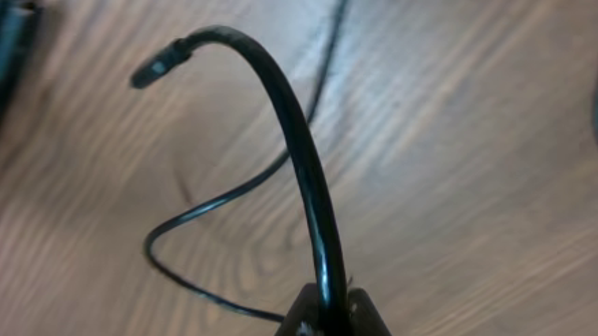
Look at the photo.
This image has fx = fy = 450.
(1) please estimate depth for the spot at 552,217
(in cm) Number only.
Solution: 27.7
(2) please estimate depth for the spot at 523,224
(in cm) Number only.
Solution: 28.3
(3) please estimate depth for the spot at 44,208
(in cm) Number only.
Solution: 34.0
